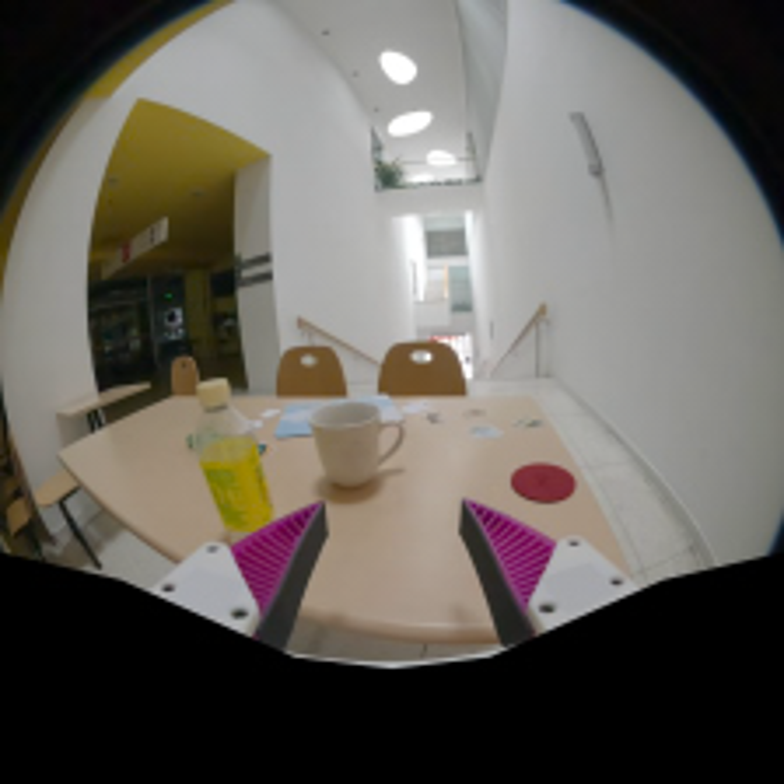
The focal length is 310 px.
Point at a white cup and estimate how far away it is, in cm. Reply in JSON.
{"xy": [348, 435], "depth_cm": 34.4}
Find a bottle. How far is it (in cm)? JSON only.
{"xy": [225, 442], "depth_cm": 24.4}
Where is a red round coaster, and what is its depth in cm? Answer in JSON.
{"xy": [544, 484], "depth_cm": 34.0}
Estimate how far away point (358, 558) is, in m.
0.258
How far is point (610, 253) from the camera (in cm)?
189.6
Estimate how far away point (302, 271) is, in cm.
378.2
